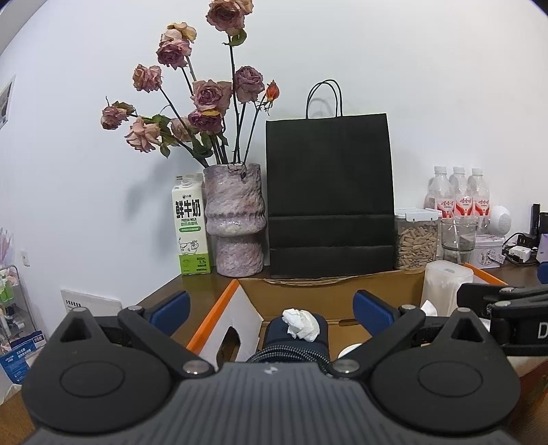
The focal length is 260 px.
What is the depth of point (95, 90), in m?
0.67
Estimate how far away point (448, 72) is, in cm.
48.6
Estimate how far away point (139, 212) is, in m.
0.71
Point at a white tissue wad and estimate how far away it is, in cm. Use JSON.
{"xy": [303, 325], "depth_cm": 24.1}
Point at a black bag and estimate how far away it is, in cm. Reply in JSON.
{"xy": [329, 186], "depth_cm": 49.7}
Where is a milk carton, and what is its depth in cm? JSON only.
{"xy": [189, 206], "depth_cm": 56.9}
